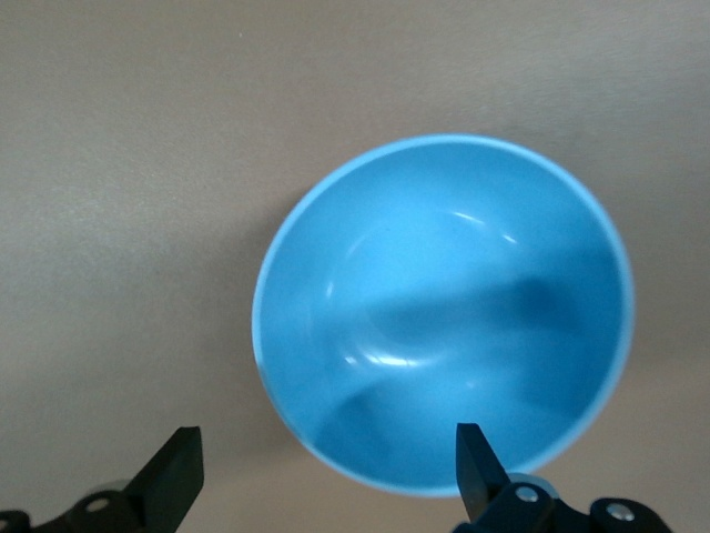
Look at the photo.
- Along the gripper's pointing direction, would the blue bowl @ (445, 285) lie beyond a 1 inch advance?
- yes
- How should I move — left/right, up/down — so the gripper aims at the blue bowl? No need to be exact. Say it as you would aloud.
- two inches to the right, then two inches up
